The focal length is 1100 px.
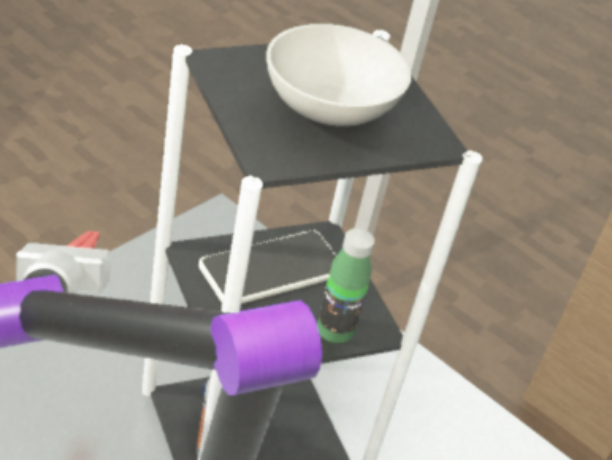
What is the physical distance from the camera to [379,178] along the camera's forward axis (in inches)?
100.56

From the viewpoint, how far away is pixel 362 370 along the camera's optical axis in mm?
1543

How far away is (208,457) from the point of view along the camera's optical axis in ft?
3.152

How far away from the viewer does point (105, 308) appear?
3.155 ft

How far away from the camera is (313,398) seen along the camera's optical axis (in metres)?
1.477

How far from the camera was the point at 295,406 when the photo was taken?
146.1 cm

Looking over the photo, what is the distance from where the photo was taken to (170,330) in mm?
896

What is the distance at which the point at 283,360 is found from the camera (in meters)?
0.830

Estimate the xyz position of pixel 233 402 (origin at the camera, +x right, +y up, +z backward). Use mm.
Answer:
(-59, -140, -881)

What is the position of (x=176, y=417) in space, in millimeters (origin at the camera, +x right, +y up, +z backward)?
(-169, -246, -1412)

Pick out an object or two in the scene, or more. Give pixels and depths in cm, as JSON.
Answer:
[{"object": "bottle", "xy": [346, 287], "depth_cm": 114.7}, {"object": "bowl", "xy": [336, 73], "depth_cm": 110.3}, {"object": "phone", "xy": [275, 265], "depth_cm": 126.6}]
